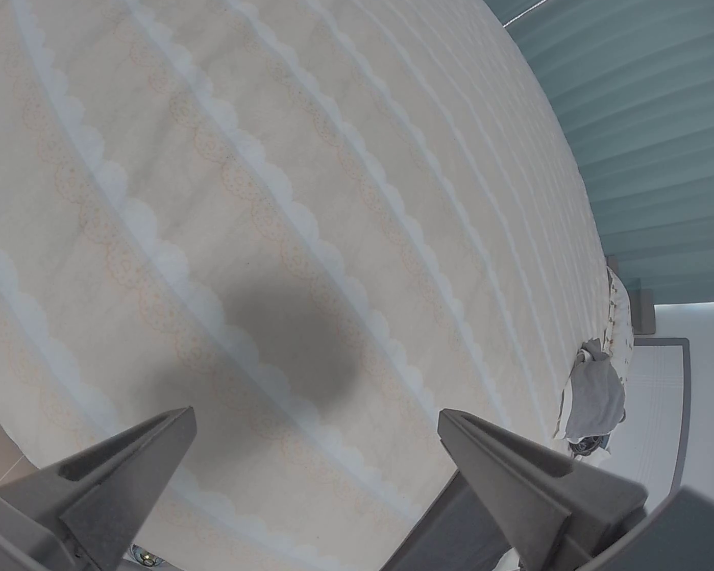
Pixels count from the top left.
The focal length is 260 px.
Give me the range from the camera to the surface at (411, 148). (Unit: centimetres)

Somewhere near 22.3 centimetres.

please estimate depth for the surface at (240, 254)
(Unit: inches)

The camera is 5.3 inches from the surface at (240, 254).

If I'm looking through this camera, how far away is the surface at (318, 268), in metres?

Close to 0.161 metres.

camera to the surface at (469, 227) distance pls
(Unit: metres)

0.262 metres from the camera.

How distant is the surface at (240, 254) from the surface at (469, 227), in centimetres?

The distance is about 22.4 centimetres.

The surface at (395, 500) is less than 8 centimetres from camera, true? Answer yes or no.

No.

